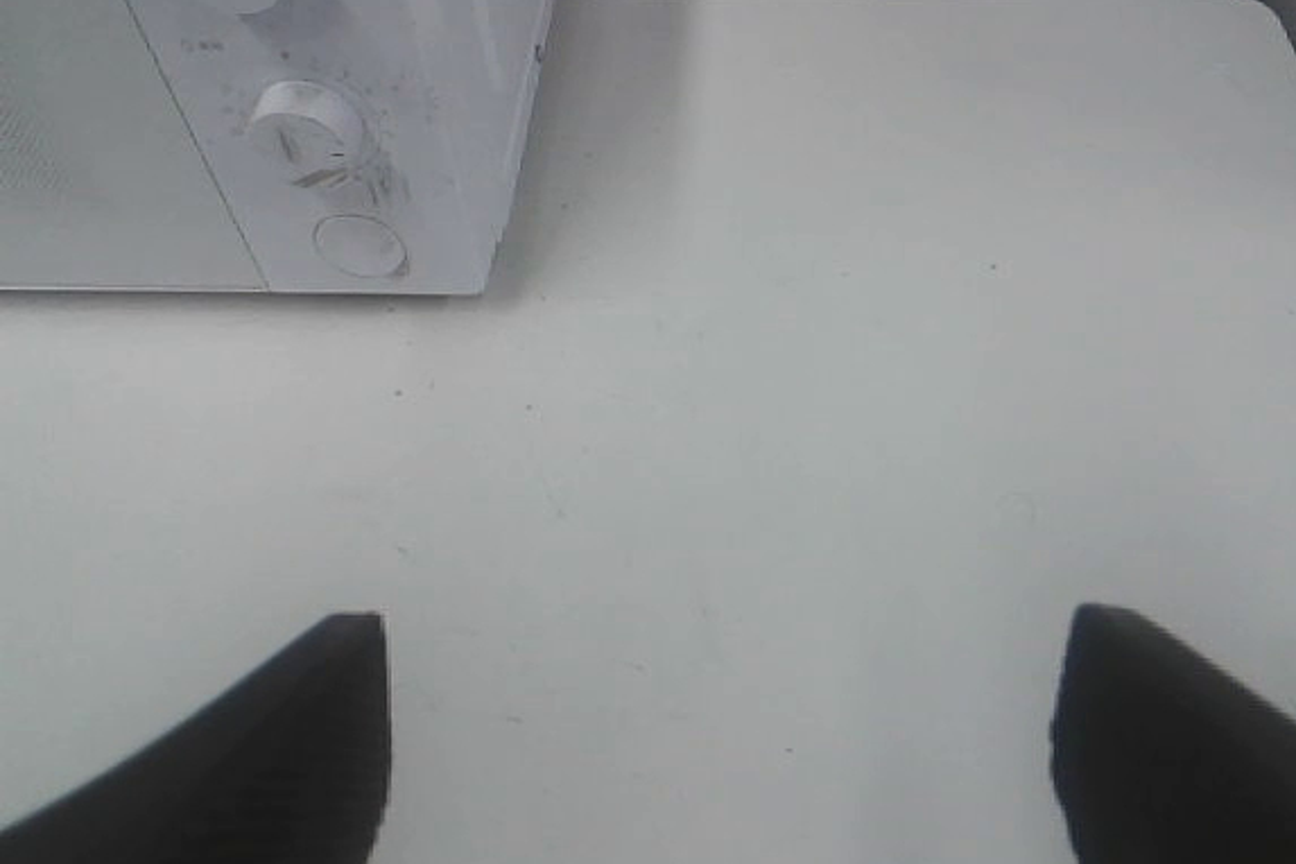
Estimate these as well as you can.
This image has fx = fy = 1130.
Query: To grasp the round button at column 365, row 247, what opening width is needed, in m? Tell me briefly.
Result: roughly 0.035 meters
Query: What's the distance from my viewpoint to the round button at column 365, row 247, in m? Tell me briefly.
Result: About 0.460 meters.
